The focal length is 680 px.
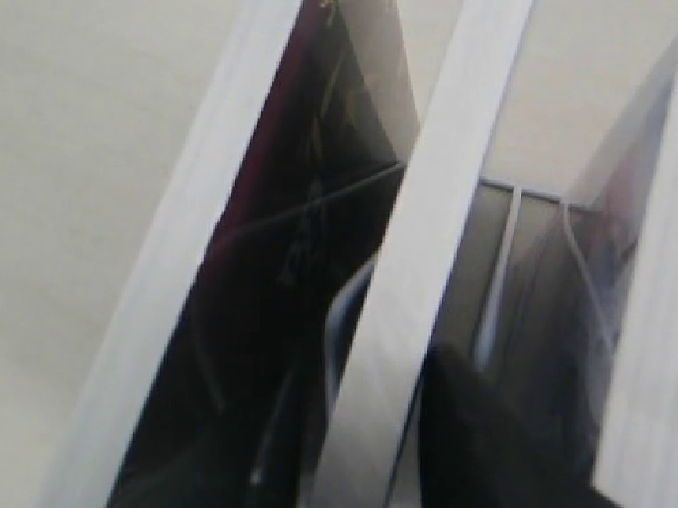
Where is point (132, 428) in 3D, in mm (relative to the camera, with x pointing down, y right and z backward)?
(26, -31, -106)

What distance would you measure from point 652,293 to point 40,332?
1.021ft

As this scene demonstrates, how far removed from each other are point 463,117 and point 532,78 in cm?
25.1

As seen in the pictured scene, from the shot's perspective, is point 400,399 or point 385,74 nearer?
point 400,399

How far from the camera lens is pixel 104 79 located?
0.374m

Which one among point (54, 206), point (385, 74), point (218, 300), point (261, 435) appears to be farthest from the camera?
point (54, 206)

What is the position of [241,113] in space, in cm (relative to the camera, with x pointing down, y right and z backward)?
(-2.4, -1.7, -11.5)

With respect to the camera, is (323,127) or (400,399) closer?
(400,399)

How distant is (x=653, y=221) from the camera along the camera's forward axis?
0.101m

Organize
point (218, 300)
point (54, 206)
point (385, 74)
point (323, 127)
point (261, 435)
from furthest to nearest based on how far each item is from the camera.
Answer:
point (54, 206), point (385, 74), point (323, 127), point (218, 300), point (261, 435)

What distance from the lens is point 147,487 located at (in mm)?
77

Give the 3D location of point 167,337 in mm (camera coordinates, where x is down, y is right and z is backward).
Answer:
(13, -26, -109)

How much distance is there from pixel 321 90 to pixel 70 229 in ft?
0.830

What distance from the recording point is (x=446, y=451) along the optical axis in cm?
9.8

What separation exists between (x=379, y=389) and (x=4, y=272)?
30.5 centimetres

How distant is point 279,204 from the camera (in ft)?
0.448

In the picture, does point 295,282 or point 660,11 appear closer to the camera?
point 295,282

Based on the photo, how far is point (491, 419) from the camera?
0.303ft

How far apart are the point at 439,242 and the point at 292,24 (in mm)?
46

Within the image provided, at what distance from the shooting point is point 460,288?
322 mm

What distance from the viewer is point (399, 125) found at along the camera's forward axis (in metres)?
0.229

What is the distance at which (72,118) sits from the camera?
14.59 inches
